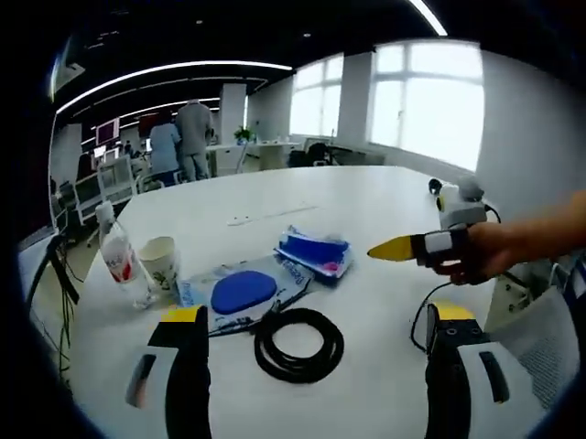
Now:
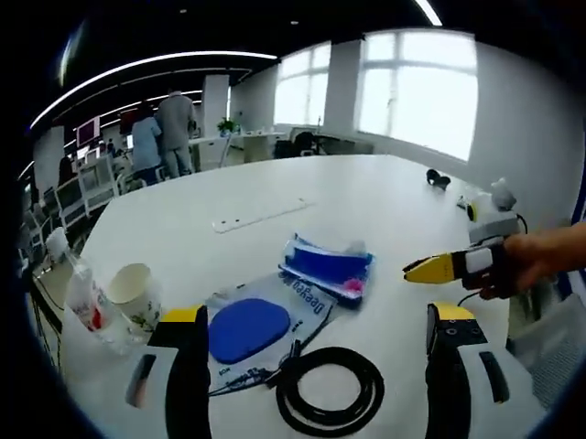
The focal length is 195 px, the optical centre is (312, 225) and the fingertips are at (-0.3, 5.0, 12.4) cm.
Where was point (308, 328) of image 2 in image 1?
[289, 294]
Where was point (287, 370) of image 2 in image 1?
[266, 323]
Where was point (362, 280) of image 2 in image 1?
[339, 263]
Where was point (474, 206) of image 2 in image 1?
[442, 197]
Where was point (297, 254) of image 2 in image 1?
[290, 240]
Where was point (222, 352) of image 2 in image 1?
[221, 305]
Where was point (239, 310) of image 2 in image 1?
[239, 278]
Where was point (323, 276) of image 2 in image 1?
[308, 258]
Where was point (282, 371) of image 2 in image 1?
[262, 321]
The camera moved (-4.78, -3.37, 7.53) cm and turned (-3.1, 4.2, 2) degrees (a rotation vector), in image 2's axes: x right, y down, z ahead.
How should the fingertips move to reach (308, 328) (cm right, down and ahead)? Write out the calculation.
Same point in image 1: (289, 294)
Lens distortion: too large to triangulate
Depth by eye ≈ 21.1 cm
Right of the camera ≈ -0.5 cm
Down from the camera ≈ 12.4 cm
Offset = (right, down, depth) - fingertips = (-0.5, 12.4, 21.1) - (-0.3, 5.0, 12.4) = (-0.2, 7.4, 8.7) cm
Between the fingers? no
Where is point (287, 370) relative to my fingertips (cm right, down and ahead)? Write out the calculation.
Same point in image 1: (266, 323)
Lens distortion: too large to triangulate
Depth by eye ≈ 16.1 cm
Right of the camera ≈ -2.5 cm
Down from the camera ≈ 15.2 cm
Offset = (right, down, depth) - fingertips = (-2.5, 15.2, 16.1) - (-0.3, 5.0, 12.4) = (-2.2, 10.2, 3.7) cm
Between the fingers? no
